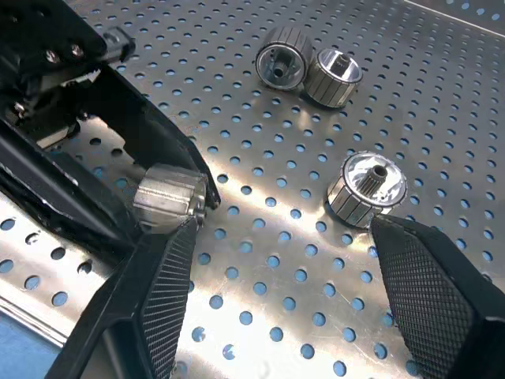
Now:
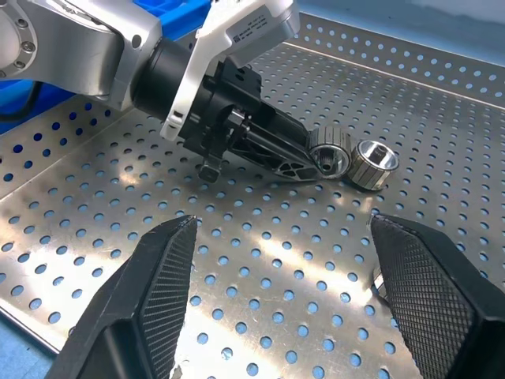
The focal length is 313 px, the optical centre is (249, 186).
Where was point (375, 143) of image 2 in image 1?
[337, 52]
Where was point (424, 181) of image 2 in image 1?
[391, 99]
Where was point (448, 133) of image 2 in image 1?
[422, 50]
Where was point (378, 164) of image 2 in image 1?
[340, 77]
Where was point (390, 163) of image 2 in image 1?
[353, 74]
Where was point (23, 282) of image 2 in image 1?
out of view
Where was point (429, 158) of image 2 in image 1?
[399, 75]
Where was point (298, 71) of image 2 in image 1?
out of view
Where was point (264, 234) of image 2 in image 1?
[210, 149]
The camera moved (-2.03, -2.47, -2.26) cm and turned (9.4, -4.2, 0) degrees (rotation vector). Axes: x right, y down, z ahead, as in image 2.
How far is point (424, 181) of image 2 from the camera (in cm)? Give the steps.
Match in image 1: (391, 99)
Lens distortion: small
Corrected for the turn = (391, 99) rotated by (-9.4, 4.2, 0) degrees = (415, 150)
Shift in y = 150 - 181 = -31 px
Pixels from centre = 150 - 186 = -36 px
Depth = (focal length * move down - pixels from centre * move ahead) / shift = (313 * (-2.47) - (-36) * (-2.26)) / (-31) = (-773.11 - 81.36) / (-31) = -854.47 / (-31) = 27.6 cm
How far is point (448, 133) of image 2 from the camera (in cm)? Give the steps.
Match in image 1: (422, 50)
Lens distortion: small
Corrected for the turn = (422, 50) rotated by (-9.4, 4.2, 0) degrees = (442, 103)
Shift in y = 103 - 133 = -30 px
Pixels from centre = 103 - 186 = -83 px
Depth = (focal length * move down - pixels from centre * move ahead) / shift = (313 * (-2.47) - (-83) * (-2.26)) / (-30) = (-773.11 - 187.58) / (-30) = -960.69 / (-30) = 32.0 cm
